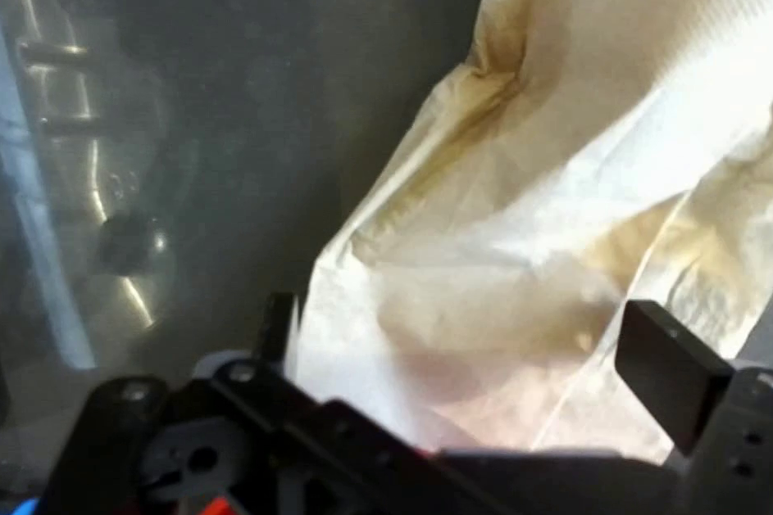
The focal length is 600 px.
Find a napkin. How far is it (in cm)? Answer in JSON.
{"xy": [521, 231], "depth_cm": 16.2}
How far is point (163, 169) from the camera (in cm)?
21.4
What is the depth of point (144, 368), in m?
0.24
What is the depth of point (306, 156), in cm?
19.7
